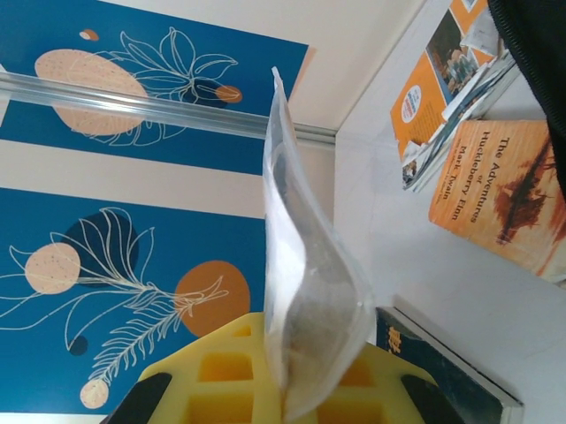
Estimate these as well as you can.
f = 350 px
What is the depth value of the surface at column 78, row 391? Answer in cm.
63.4
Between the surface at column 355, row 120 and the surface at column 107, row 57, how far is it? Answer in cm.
51.1
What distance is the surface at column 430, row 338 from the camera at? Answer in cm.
36.1
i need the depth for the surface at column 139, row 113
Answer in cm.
81.6
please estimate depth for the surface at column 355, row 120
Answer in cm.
70.4
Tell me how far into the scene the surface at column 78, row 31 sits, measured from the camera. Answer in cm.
62.7
